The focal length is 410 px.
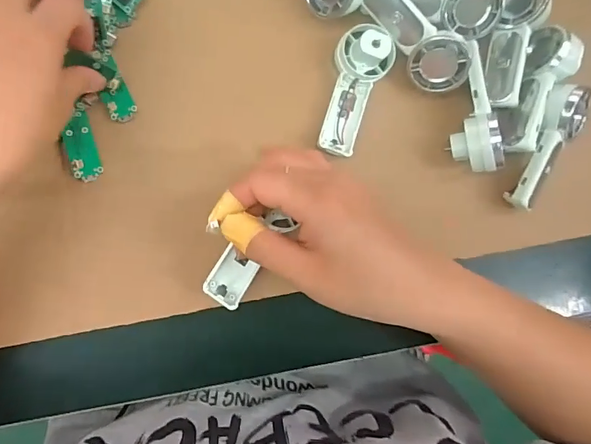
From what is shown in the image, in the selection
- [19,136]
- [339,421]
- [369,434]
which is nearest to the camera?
[19,136]

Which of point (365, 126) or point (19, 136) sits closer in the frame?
point (19, 136)

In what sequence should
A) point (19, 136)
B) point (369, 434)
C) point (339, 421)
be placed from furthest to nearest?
point (339, 421) → point (369, 434) → point (19, 136)

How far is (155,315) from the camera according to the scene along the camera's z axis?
0.277 meters

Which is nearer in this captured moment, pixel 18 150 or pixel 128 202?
pixel 18 150

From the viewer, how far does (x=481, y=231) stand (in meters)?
0.325

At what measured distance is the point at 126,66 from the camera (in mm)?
260

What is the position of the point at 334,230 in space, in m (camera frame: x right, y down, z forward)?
(0.018, 0.003, 0.208)

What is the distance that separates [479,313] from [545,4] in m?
0.217

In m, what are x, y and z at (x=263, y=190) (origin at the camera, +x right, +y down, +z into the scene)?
(-0.017, -0.017, 0.214)

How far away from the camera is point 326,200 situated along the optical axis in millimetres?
205

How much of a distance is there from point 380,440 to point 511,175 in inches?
8.23

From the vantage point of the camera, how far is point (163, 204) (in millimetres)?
280

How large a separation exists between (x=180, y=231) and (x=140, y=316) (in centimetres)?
6.2

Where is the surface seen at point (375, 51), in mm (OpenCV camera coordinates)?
(52, -115, 273)

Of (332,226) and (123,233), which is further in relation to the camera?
(123,233)

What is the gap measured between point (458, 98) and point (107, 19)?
25.7cm

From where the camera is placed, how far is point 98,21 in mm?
243

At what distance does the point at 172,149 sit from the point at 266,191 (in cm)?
10.0

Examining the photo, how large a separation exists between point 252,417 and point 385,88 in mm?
238

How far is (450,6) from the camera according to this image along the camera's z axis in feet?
0.955

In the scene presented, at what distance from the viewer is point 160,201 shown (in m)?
0.279

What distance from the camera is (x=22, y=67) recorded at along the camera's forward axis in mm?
177
